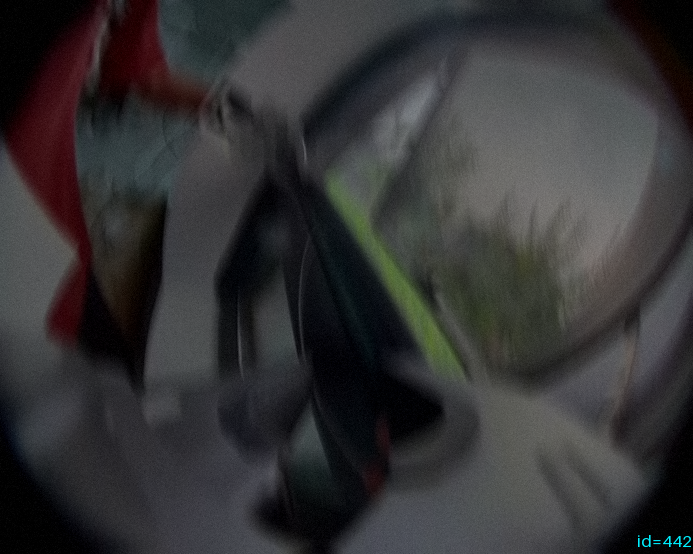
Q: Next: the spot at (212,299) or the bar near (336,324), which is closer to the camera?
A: bar near (336,324)
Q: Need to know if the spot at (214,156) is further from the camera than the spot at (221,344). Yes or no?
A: no
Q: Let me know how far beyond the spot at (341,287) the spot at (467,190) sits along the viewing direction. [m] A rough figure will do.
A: 0.21
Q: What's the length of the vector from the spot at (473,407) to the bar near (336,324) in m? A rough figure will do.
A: 0.10
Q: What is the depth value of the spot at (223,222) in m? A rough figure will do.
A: 0.46
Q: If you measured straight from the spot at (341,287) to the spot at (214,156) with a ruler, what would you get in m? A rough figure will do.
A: 0.51
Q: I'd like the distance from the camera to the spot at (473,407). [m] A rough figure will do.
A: 0.04
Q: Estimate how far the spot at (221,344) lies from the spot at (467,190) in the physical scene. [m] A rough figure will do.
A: 0.99
